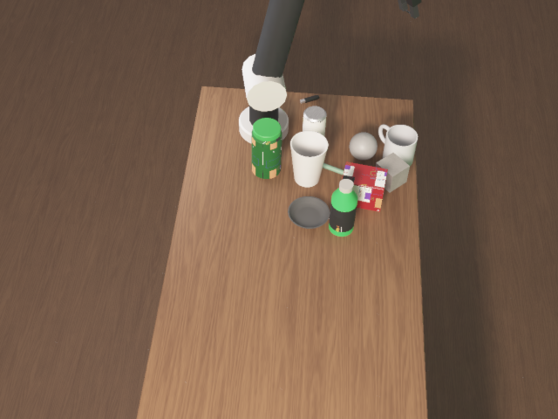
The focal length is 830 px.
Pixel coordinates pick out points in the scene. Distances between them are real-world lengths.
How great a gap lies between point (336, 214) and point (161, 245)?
3.490ft

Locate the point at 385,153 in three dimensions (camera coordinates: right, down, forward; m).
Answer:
(0.253, -0.133, 1.954)

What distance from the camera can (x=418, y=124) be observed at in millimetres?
3102

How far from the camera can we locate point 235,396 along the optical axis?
1578 millimetres

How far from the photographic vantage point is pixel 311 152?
6.305 ft

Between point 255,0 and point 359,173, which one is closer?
point 359,173

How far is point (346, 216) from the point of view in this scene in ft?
5.841

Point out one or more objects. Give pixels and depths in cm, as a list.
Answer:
- jar (266, 148): 185.2 cm
- cube (394, 171): 188.7 cm

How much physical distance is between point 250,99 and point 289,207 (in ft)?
0.863

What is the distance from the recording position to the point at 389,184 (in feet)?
6.242

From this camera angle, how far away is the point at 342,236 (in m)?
1.831

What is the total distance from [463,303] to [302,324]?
105.2cm

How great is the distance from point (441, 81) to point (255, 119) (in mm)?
1491

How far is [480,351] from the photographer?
97.71 inches

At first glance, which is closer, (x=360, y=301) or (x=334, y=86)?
(x=360, y=301)

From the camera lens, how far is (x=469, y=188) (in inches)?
114.25

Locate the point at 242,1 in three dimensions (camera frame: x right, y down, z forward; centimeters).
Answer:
(-15.6, -89.8, 356.6)

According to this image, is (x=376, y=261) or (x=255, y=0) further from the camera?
(x=255, y=0)
